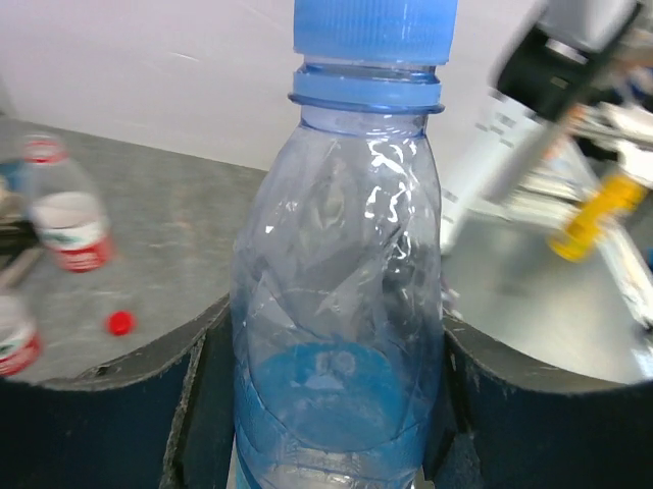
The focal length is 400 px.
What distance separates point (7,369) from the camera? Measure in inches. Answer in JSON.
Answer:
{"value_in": 16.5}
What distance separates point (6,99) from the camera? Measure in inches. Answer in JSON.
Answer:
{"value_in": 29.8}
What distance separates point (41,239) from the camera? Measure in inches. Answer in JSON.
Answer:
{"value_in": 22.4}
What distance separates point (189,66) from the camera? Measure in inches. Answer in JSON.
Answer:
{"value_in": 27.0}
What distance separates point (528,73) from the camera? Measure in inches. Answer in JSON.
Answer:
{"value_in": 16.8}
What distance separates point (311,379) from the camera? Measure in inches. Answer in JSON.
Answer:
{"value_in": 3.4}
